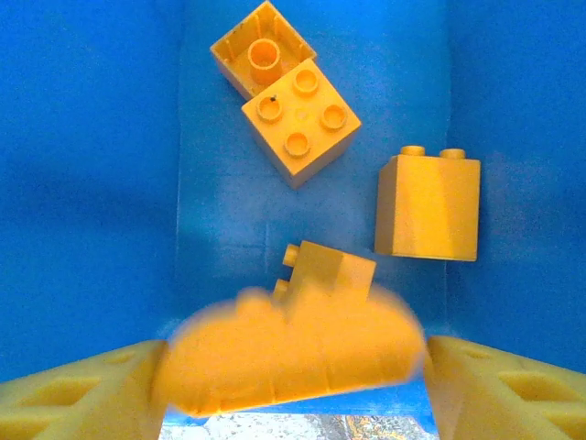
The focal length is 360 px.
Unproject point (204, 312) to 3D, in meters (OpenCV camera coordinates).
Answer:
(-0.041, 0.042, 0.163)

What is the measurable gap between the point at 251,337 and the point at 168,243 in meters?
0.09

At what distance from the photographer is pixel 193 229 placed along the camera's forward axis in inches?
6.47

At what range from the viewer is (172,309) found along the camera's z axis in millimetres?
163

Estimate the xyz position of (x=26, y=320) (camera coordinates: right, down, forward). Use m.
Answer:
(-0.065, 0.024, 0.085)

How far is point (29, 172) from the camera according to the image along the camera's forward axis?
0.09 meters

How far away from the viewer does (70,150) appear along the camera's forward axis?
99 millimetres

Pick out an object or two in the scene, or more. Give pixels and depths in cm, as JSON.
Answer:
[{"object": "long orange lego", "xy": [293, 357], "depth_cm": 7.9}]

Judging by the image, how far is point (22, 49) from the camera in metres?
0.08

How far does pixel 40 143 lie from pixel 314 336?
82 mm

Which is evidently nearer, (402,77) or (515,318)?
(515,318)

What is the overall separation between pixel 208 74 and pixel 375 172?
9.1 centimetres

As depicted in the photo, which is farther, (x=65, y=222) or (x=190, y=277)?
(x=190, y=277)

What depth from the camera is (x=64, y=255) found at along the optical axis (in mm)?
98

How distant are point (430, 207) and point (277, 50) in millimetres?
85

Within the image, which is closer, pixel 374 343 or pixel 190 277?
pixel 374 343

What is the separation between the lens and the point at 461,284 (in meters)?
0.15

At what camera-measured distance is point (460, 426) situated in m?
0.07
